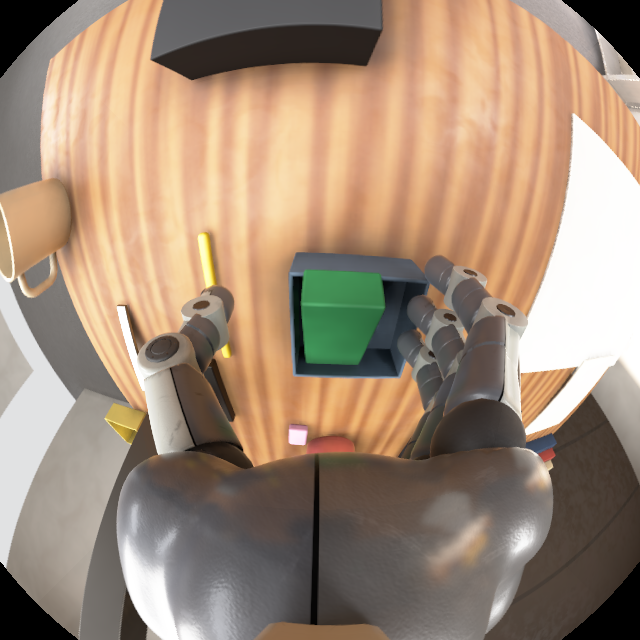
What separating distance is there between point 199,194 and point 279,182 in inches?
2.74

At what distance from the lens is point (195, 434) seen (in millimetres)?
62

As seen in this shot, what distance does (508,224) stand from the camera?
0.553ft

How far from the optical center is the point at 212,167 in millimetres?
154

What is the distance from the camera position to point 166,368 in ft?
0.27

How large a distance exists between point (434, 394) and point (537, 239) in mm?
213

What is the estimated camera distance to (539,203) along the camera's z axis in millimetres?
150

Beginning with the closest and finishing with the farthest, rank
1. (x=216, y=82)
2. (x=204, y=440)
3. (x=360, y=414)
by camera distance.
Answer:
(x=204, y=440)
(x=216, y=82)
(x=360, y=414)

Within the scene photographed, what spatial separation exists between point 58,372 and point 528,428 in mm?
3949

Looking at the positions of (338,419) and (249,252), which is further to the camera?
(338,419)

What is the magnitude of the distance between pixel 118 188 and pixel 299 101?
0.19 meters

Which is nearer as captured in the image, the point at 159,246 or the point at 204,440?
the point at 204,440

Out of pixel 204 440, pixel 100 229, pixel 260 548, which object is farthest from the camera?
pixel 100 229

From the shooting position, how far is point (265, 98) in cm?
12.3

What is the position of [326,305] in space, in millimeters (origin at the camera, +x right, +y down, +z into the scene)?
(4, -8, 138)

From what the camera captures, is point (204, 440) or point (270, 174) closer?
point (204, 440)

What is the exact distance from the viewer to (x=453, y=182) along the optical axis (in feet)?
0.51

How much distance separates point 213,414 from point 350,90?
0.706ft

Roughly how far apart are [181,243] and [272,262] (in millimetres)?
90

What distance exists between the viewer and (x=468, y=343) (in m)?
0.07

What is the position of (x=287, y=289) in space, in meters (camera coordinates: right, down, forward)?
(-0.029, -0.028, 0.216)

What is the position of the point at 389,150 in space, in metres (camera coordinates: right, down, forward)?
(0.053, -0.128, 0.146)

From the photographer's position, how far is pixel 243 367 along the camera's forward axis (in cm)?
27.5
